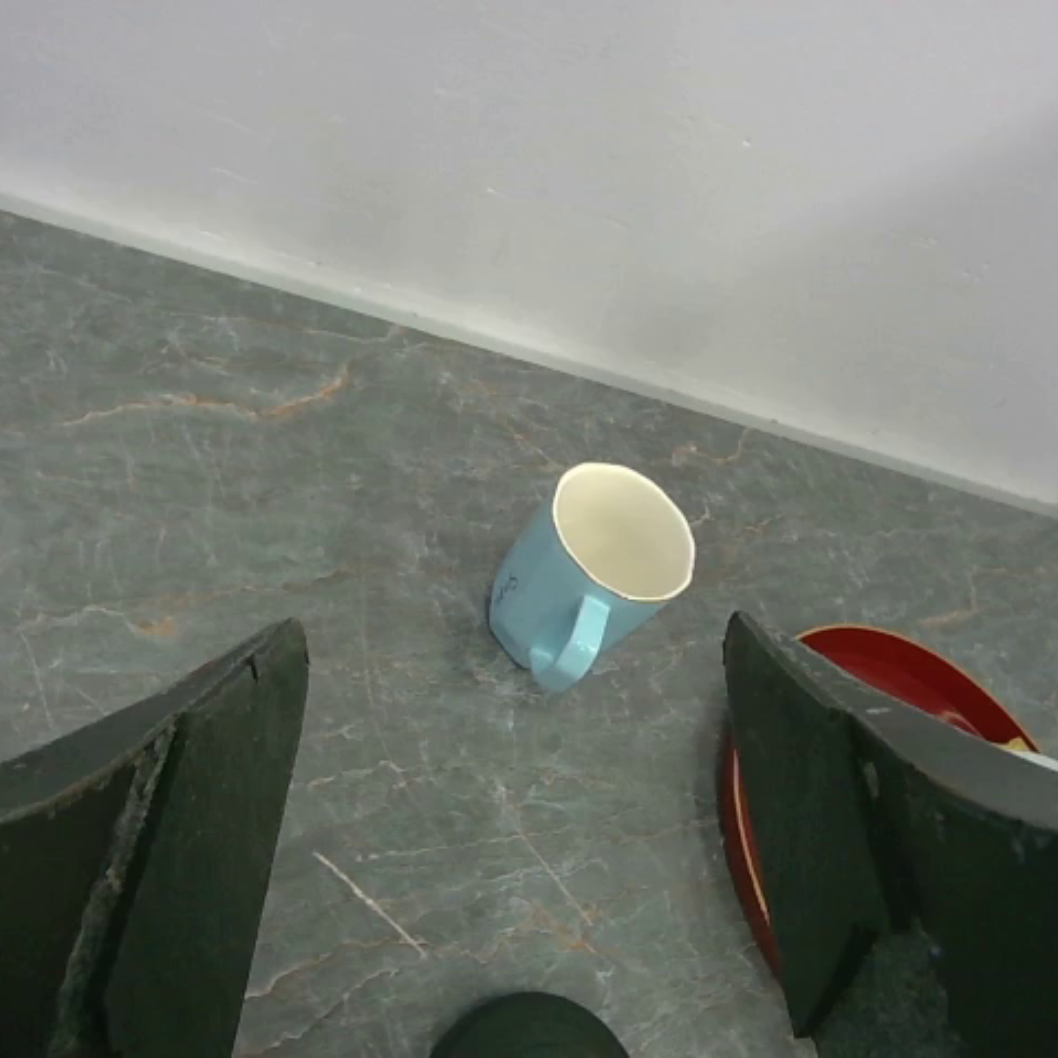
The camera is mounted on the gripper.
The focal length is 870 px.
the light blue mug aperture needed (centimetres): 7.5
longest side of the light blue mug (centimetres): 12.0
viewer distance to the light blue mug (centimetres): 47.4
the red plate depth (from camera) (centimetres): 62.5
